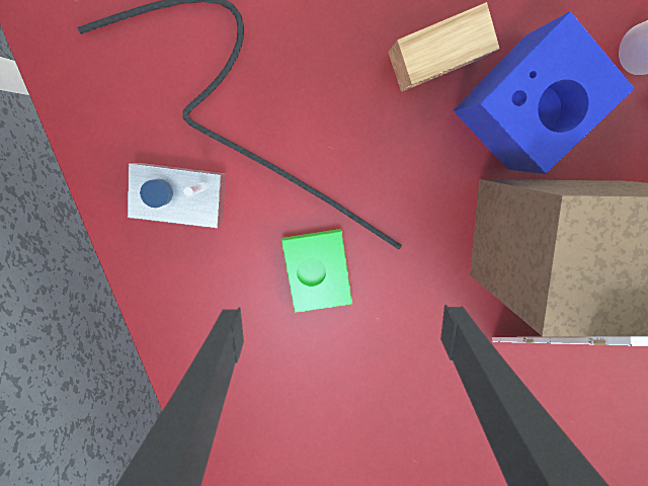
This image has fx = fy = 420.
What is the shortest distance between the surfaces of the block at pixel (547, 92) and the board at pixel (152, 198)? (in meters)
About 0.184 m
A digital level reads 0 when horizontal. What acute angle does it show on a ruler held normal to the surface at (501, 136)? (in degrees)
About 0 deg
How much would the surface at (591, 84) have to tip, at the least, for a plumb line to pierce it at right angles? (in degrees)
About 0 deg
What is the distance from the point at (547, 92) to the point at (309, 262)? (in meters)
About 0.217 m
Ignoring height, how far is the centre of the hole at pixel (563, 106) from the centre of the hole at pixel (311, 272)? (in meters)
About 0.207 m
